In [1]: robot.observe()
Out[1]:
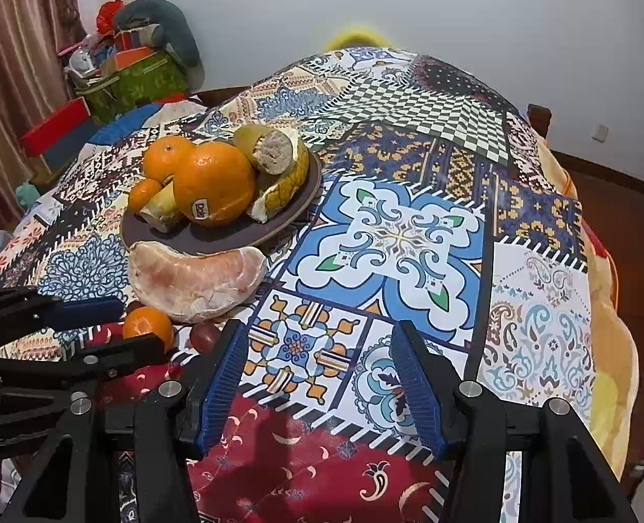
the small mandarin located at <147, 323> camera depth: 0.170 meters
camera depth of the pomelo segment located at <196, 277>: 0.190 meters
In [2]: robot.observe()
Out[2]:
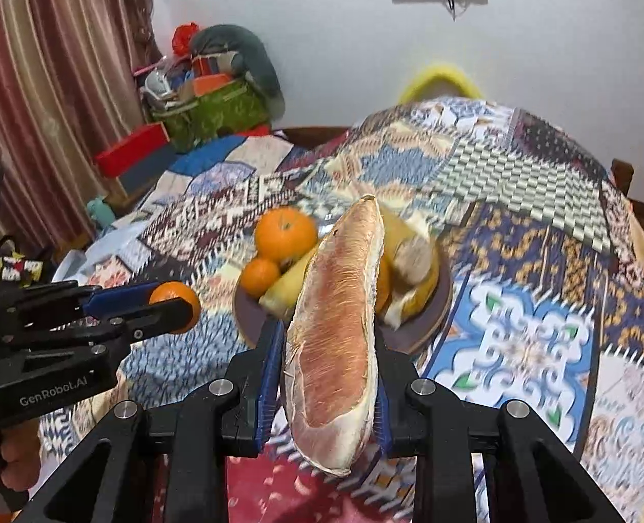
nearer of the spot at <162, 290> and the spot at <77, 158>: the spot at <162, 290>
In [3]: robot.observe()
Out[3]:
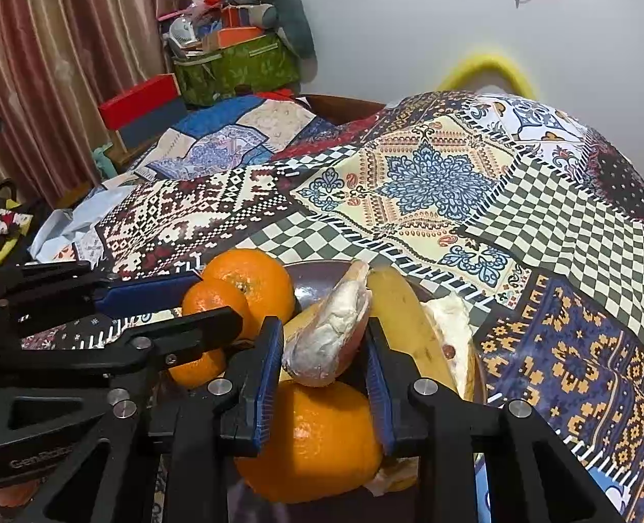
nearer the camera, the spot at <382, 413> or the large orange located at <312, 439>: the spot at <382, 413>
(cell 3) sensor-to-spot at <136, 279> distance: 0.136 meters
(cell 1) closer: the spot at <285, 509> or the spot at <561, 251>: the spot at <285, 509>
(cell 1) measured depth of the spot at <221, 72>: 1.428 meters
